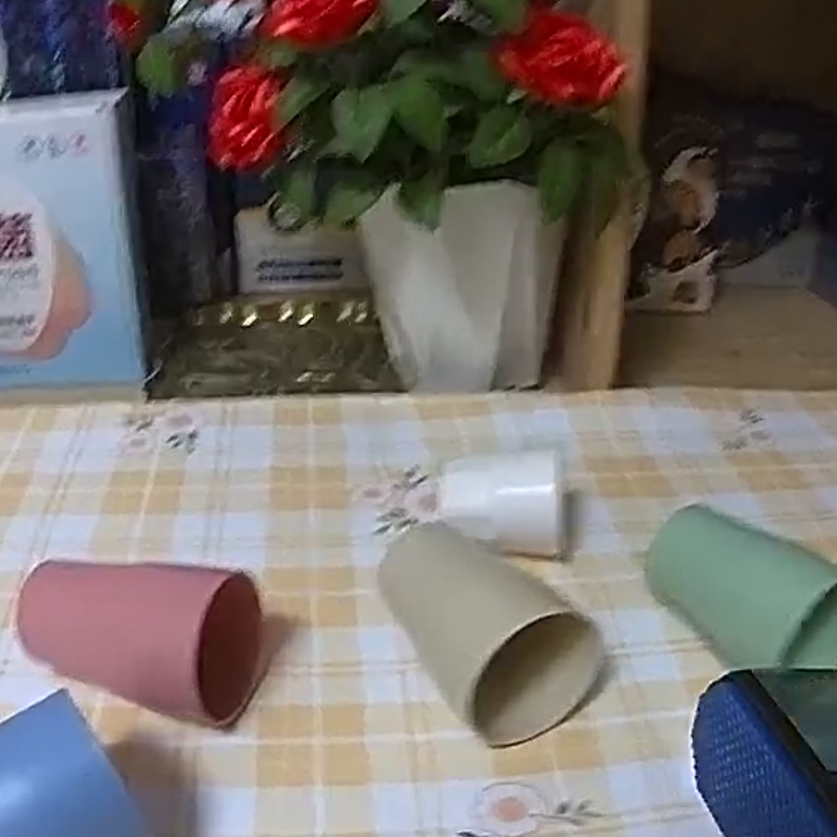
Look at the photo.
If the beige cup near column 437, row 596 were nudged slightly to the right from the camera's view, would the beige cup near column 437, row 596 and the green cup near column 767, row 602 end up closer together or further apart?

Closer together.

With pixel x growing to the right, is the x of the white cup near column 502, row 501 minus the x of the green cup near column 767, row 602 positive or negative?

Negative.

